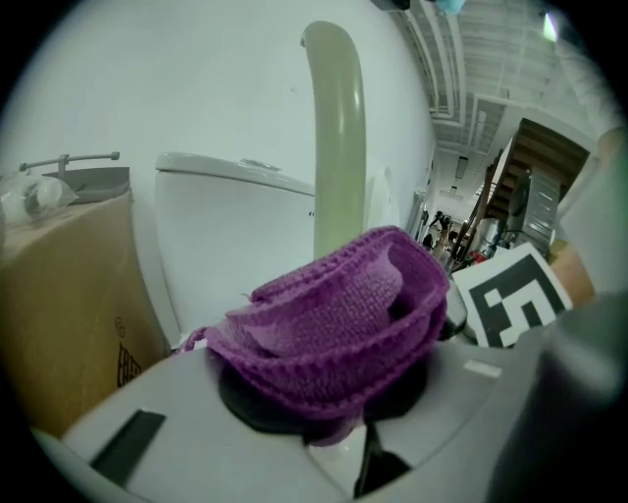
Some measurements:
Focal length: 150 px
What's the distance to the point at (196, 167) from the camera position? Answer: about 16.1 cm
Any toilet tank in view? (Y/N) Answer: Y
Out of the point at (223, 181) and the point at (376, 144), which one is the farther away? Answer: the point at (376, 144)
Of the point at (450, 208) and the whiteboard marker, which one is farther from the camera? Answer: not in the image
